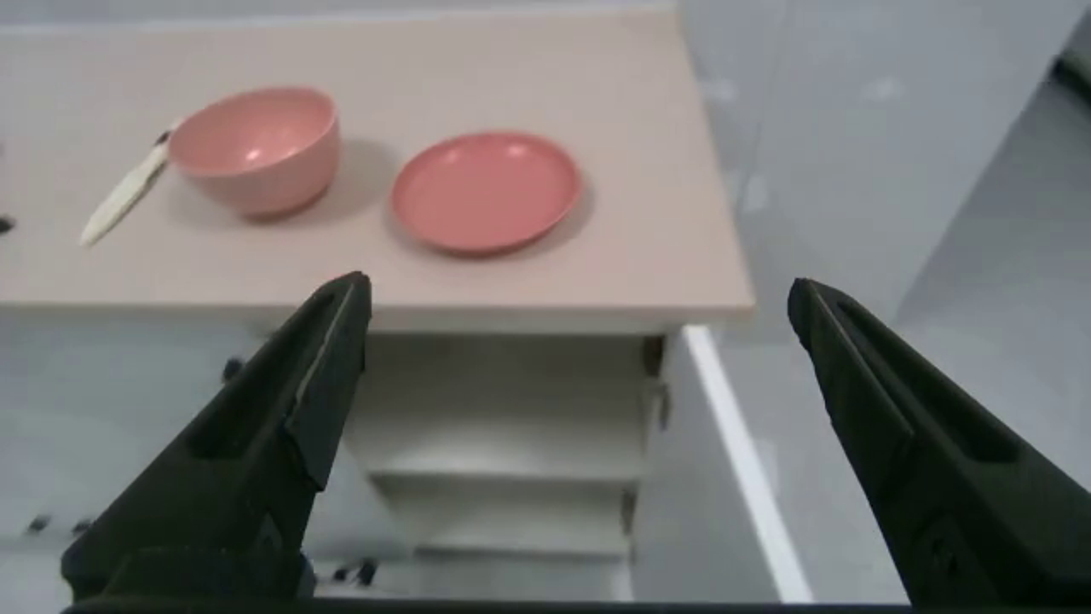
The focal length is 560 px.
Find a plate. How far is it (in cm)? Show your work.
Pixel: (486, 190)
Endpoints: (392, 194), (578, 194)
Size in the image = 578 - 392 = 186 px
True size ~ 16.5 cm
Distance from the camera = focal length * true size / size in the image = 560 * 16.5 / 186 = 49.7 cm
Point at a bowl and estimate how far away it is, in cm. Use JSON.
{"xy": [256, 147], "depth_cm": 54.5}
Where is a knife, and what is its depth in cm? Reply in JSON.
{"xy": [138, 179], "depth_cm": 55.0}
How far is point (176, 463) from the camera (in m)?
0.075
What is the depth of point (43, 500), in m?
0.951
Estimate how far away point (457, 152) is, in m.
0.545
